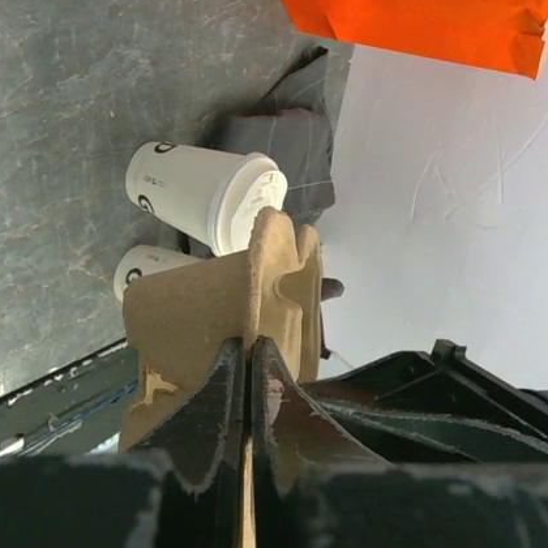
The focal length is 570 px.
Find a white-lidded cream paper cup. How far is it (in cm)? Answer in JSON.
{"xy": [206, 188], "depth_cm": 44.0}
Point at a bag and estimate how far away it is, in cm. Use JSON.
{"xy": [444, 5], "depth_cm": 49.9}
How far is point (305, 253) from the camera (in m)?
0.187
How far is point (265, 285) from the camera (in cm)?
16.5
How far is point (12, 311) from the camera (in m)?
0.437
